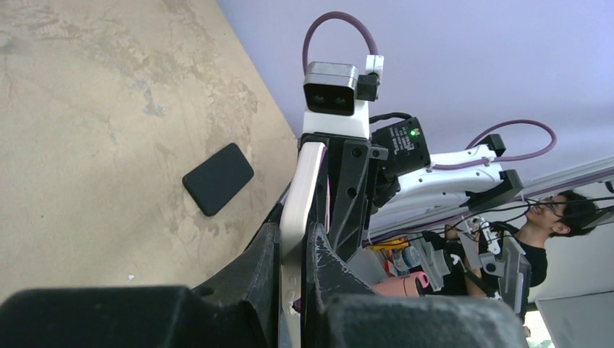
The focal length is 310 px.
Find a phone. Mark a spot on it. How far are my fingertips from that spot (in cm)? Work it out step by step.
Where the fingertips would meet: at (295, 229), depth ~ 14.8 cm
Phone: at (216, 180), depth ~ 47.9 cm
Forward = object depth - fingertip depth = 47.9 - 14.8 = 33.1 cm
Right of the fingertips ~ -13.9 cm
Down from the fingertips ~ -1.9 cm
Total distance = sqrt(forward**2 + right**2 + down**2) = sqrt(33.1**2 + (-13.9)**2 + (-1.9)**2) = 36.0 cm
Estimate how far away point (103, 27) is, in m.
0.408
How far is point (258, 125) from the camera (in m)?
0.655
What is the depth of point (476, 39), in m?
0.613
